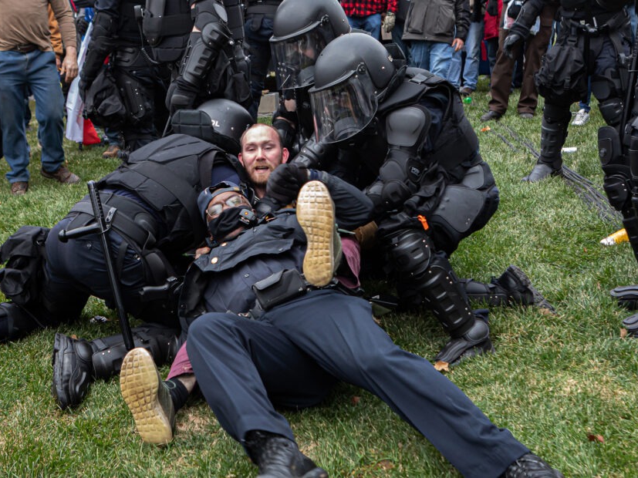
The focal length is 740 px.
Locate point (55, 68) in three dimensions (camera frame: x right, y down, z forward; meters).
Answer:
(-2.62, -1.70, 7.22)

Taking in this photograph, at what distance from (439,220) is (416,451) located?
4.99 ft

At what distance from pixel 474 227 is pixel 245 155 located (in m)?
1.40

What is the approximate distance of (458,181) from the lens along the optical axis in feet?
14.2

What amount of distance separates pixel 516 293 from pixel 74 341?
2.44m

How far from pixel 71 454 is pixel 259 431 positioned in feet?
2.93

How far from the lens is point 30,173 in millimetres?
8126

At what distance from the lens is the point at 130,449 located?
3.03 meters

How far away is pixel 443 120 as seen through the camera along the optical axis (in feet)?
13.8

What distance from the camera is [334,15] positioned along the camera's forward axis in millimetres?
4666

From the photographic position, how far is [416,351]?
3862 mm

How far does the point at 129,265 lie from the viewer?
369 cm

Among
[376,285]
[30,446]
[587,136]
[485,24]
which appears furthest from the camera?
[485,24]

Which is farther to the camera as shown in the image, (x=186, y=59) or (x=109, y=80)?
(x=109, y=80)

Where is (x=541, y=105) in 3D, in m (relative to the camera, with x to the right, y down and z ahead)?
(2.96, -1.78, 9.92)

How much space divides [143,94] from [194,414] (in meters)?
4.34

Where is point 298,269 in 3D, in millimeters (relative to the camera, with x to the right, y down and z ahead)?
(-94, 137, 3300)

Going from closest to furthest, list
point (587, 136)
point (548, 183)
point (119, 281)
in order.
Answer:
point (119, 281) → point (548, 183) → point (587, 136)

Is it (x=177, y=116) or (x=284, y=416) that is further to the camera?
(x=177, y=116)

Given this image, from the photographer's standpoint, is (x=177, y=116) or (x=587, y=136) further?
(x=587, y=136)

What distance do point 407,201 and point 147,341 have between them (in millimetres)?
1604

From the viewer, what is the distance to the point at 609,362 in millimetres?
3501

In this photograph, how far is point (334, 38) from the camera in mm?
4659
